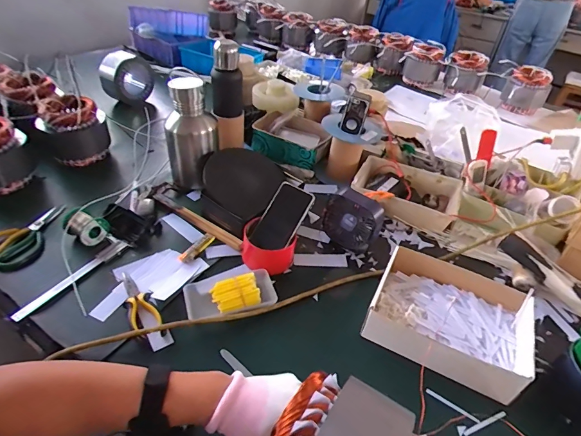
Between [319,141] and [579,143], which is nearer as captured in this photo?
[579,143]

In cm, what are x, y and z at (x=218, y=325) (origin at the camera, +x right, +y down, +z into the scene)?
(-12.2, 18.0, 62.6)

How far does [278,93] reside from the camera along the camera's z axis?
47.54 inches

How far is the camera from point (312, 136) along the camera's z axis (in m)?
1.065

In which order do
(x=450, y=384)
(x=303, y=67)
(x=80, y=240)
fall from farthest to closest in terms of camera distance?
(x=303, y=67) > (x=80, y=240) > (x=450, y=384)

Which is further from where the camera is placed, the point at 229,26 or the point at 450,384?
the point at 229,26

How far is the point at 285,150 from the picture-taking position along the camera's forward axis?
3.416ft

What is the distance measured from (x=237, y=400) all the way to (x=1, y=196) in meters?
0.860

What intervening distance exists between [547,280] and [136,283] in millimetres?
787

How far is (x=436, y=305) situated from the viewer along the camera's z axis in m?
0.662

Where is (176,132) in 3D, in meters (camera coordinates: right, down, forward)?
(-0.271, -0.202, 0.881)

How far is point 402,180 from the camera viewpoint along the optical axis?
95.2 cm

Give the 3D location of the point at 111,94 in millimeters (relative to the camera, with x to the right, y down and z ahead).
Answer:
(-649, -447, 1348)

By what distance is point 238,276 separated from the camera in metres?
0.695

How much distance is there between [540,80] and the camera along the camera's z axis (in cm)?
142.9

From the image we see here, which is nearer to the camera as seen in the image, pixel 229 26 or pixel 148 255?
pixel 148 255

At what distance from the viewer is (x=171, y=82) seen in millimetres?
824

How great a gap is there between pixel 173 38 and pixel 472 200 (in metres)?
1.314

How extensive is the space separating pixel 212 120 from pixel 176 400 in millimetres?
679

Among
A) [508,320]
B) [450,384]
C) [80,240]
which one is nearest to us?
[450,384]

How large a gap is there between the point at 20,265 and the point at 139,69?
901 millimetres

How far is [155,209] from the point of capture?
84.3 cm

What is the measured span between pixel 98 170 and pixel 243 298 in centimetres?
65.5
